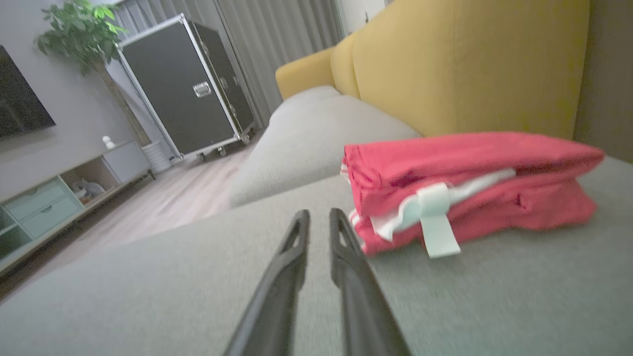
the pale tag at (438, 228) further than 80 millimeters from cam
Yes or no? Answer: yes
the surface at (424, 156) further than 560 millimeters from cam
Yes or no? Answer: no
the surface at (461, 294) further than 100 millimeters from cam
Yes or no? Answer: yes
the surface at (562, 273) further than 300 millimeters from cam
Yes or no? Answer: no
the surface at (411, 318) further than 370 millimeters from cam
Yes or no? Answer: no
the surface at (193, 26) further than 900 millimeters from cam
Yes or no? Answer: yes
